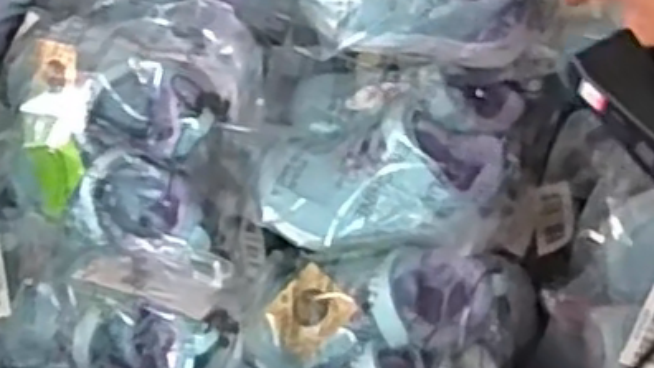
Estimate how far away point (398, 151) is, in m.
0.60
